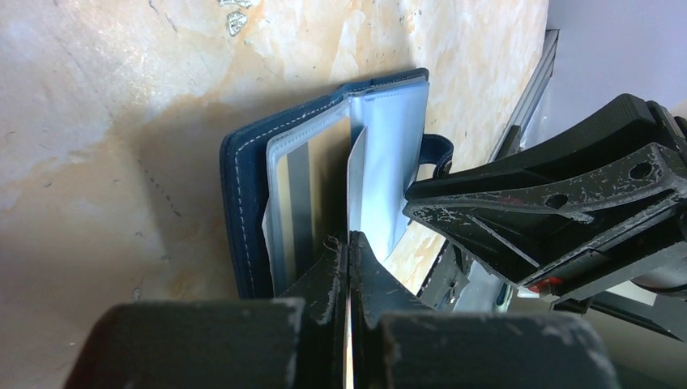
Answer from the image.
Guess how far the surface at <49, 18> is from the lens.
~7.1 centimeters
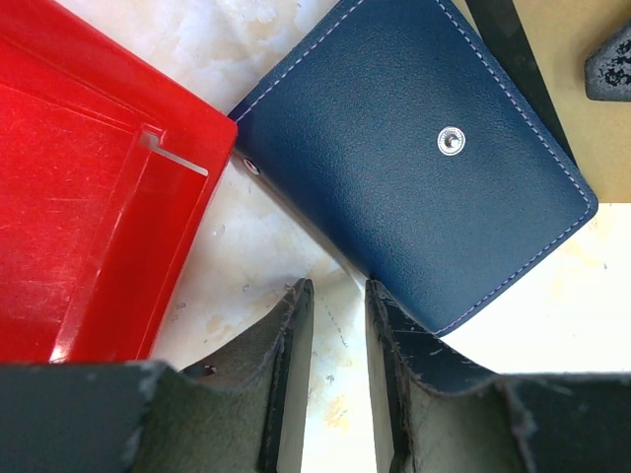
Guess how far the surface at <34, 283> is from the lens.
~13.6 centimeters
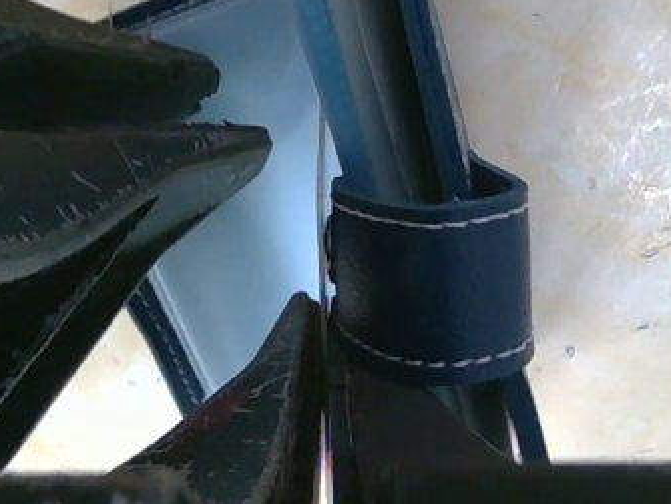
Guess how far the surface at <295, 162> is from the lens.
~17.6 centimeters
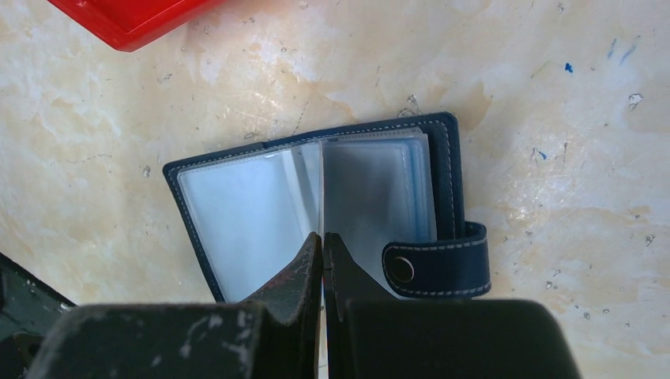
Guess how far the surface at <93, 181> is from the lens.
~24.4 centimeters
